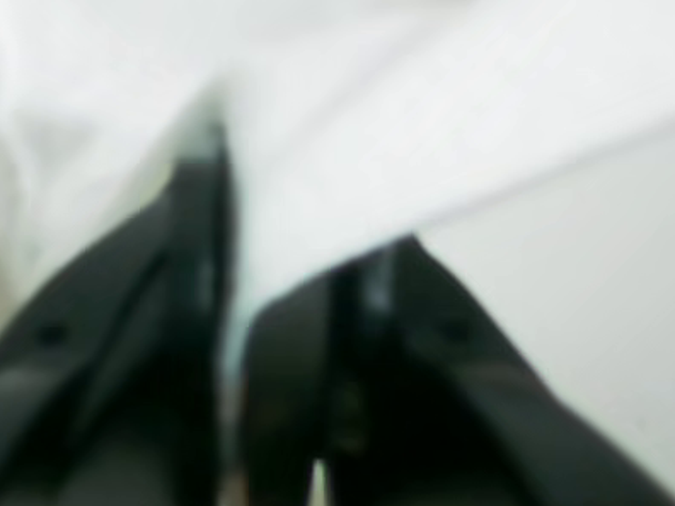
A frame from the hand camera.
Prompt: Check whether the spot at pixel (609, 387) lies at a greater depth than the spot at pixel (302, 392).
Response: Yes.

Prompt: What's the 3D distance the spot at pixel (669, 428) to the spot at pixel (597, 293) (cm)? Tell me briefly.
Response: roughly 2.7 cm

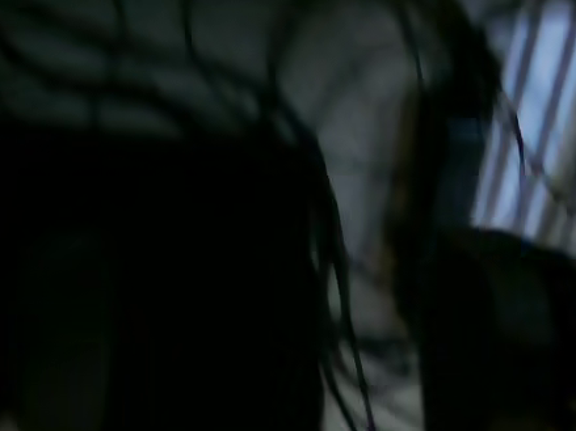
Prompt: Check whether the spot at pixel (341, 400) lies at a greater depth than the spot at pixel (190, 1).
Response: Yes.

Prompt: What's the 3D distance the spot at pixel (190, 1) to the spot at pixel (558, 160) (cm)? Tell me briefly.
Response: roughly 34.2 cm

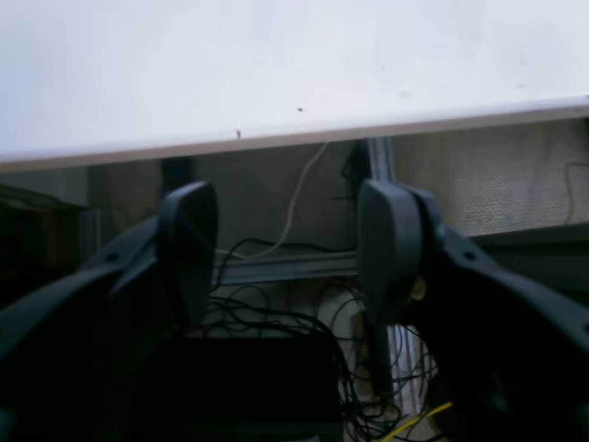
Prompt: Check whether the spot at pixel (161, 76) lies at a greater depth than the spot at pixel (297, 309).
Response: No.

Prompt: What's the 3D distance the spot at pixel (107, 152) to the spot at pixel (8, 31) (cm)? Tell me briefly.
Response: roughly 11.1 cm

